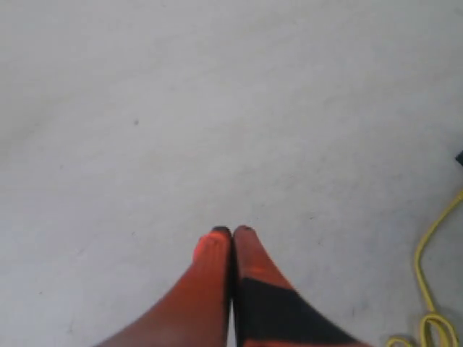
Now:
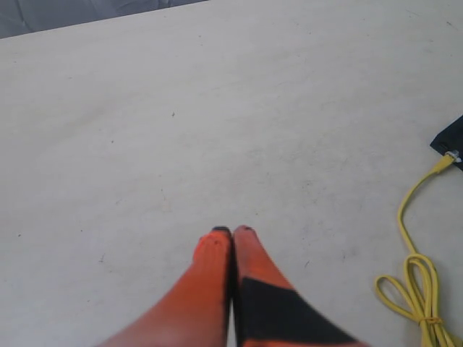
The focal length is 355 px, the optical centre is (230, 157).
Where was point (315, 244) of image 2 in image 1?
[319, 298]
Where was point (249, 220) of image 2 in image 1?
hidden
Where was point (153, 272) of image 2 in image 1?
hidden
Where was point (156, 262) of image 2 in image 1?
hidden
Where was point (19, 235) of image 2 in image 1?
out of view
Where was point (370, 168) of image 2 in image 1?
[384, 192]
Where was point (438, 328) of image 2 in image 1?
out of view
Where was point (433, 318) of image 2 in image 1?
out of view
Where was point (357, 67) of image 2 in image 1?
[372, 44]
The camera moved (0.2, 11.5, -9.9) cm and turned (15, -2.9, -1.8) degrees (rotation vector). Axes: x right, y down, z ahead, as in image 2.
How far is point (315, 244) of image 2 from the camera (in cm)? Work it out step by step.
Match in image 1: (319, 298)
Lens distortion: small
Corrected for the turn = (319, 298) rotated by (-15, 2.9, 1.8) degrees = (348, 428)
Disparity in y = 428 - 244 = 184 px
Pixels from centre = 428 - 157 = 271 px
Depth = (focal length × move down - pixels from centre × move ahead) / disparity = (355 × 11.5 - 271 × (-9.9)) / 184 = (4082.5 - (-2682.9)) / 184 = 6765.4 / 184 = 36.8 cm
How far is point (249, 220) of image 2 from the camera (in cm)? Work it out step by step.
Match in image 1: hidden, so can't triangulate
Depth ≈ 38.4 cm
